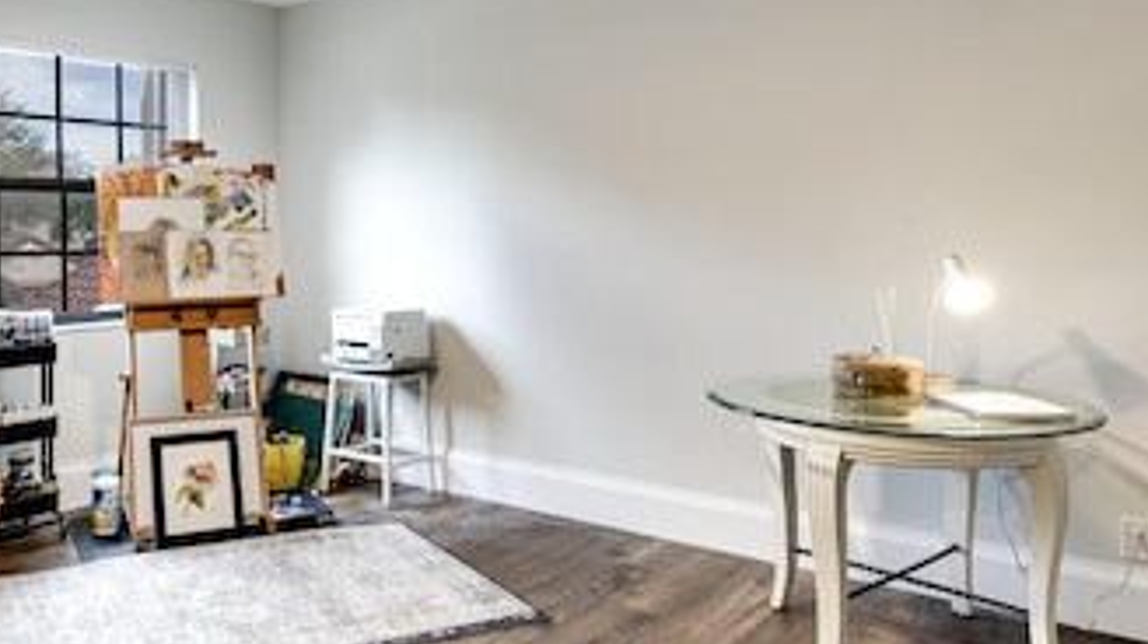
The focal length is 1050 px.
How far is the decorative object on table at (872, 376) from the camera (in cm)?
301.4
